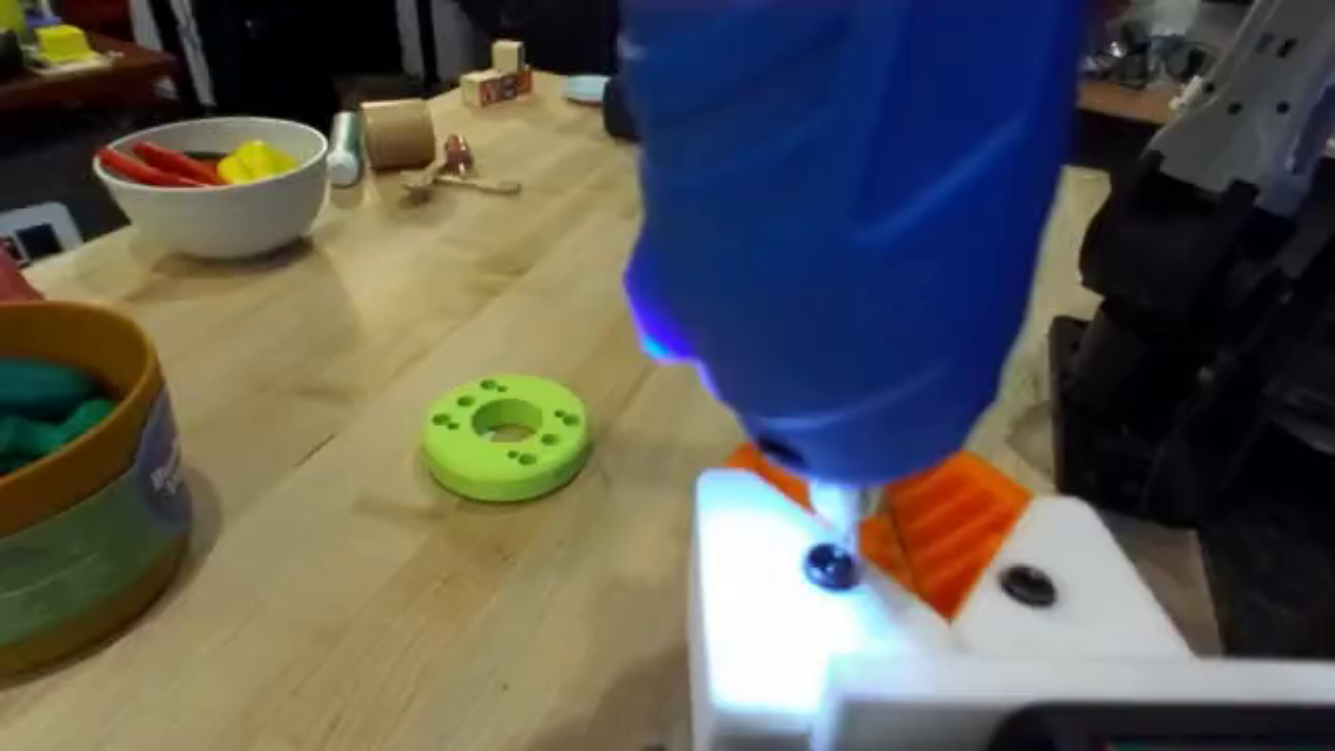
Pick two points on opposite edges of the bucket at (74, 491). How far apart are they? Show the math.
Actual span ~ 14.6 cm
Edge pixels: (95, 307), (95, 645)
Span in pixels = 645 - 307 = 338 px
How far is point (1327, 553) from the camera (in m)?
1.343
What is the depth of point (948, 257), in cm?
9.1
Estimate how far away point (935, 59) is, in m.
0.080
